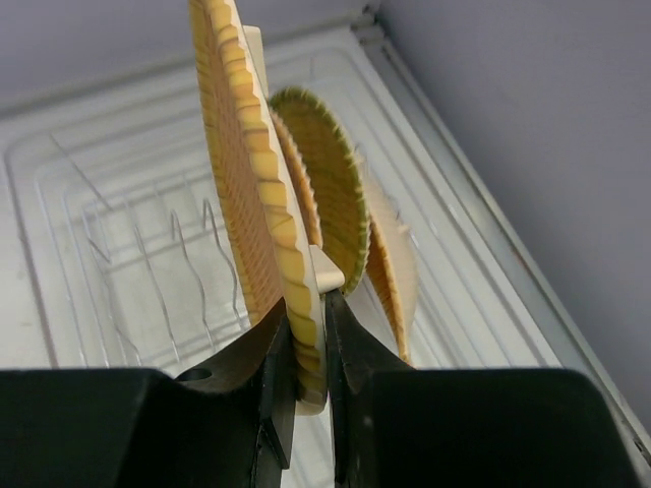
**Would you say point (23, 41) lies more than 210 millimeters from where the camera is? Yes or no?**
yes

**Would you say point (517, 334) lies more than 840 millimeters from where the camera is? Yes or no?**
no

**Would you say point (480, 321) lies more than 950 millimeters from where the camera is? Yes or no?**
no

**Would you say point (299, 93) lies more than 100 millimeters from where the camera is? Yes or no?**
yes

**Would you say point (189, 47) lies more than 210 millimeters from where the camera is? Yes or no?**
yes

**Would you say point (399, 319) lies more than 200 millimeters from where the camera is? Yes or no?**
yes

